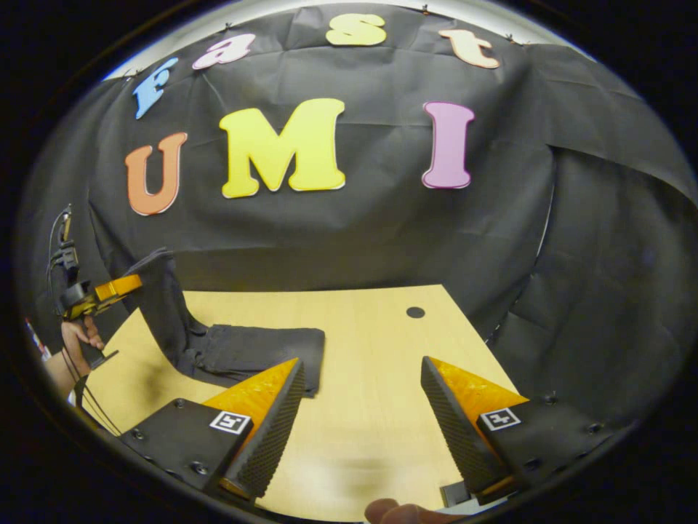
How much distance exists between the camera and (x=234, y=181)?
54.4cm

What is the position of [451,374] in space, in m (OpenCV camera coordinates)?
(0.059, 0.074, 0.112)

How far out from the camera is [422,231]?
0.695m

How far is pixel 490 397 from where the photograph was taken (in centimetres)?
8.1

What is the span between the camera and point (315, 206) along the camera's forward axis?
0.606 meters

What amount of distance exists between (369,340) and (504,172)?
744mm

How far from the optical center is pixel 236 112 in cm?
45.1

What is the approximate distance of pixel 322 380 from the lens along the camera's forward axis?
418 mm

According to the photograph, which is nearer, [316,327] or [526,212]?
[316,327]

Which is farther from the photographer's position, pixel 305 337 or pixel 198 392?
pixel 305 337

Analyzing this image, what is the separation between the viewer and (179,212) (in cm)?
56.5

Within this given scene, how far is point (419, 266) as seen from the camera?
0.765 m

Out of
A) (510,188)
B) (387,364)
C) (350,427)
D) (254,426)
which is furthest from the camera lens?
(510,188)

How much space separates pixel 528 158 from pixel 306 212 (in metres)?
0.811

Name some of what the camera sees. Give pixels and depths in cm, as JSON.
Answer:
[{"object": "table", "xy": [374, 320], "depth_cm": 62.0}, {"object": "jeans", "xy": [243, 348], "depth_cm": 45.6}]

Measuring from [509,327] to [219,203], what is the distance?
1.284 meters

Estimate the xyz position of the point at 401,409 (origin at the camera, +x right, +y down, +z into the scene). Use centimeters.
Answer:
(9.5, 31.2, 34.7)

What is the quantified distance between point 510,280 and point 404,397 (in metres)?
0.730
